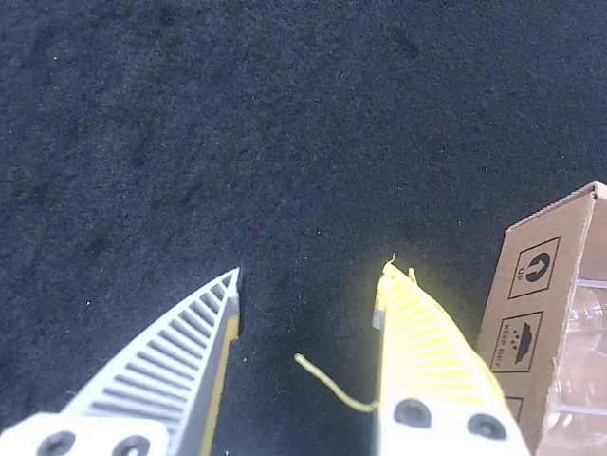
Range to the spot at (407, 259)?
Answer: About 18.5cm
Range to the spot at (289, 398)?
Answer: About 16.0cm
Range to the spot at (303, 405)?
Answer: About 16.0cm
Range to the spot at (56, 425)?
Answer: About 7.1cm
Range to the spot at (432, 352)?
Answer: About 9.7cm
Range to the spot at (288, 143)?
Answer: About 19.5cm
